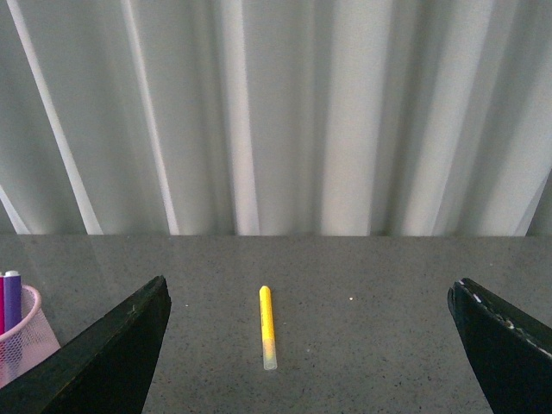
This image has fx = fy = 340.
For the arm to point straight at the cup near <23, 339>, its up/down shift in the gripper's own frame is 0.219 m down.
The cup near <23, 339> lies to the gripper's left.
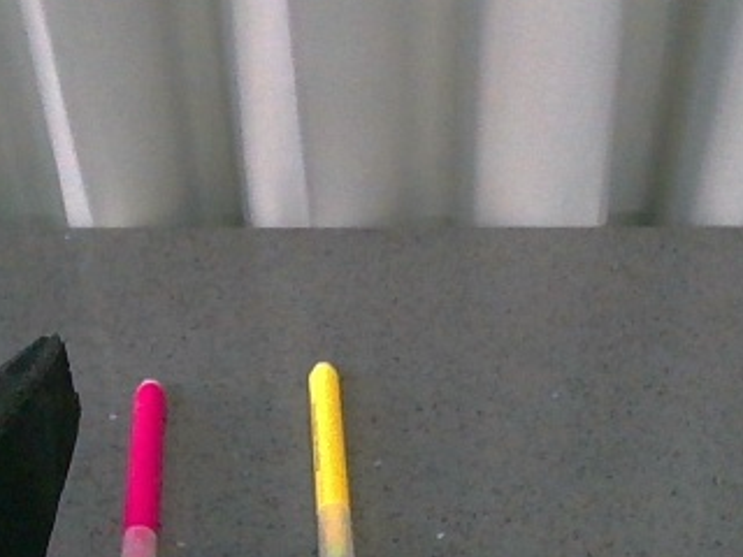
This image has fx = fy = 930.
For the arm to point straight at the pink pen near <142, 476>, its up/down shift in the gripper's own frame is 0.282 m down.
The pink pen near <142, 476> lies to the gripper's left.
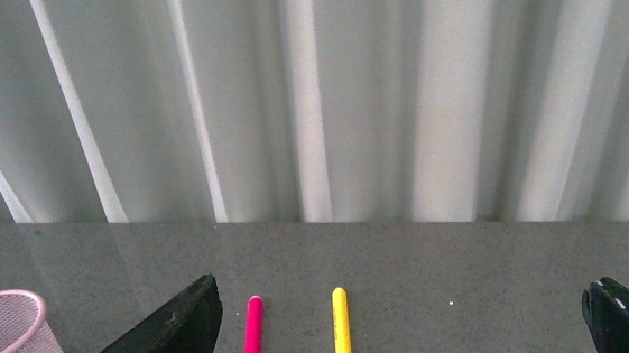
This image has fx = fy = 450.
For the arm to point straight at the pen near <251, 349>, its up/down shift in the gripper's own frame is 0.281 m down.
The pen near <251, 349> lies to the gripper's left.
